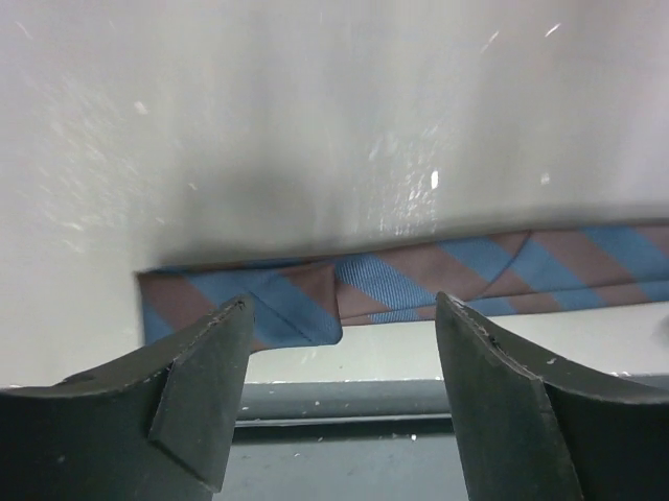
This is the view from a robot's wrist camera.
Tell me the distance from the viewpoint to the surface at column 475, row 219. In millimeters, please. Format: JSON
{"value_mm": 217}
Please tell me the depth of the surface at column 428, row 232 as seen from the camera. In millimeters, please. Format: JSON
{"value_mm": 215}
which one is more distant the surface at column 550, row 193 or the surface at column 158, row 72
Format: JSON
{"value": "surface at column 550, row 193"}
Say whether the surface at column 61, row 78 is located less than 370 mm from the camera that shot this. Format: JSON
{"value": true}
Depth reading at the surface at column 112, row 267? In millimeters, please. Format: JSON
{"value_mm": 198}
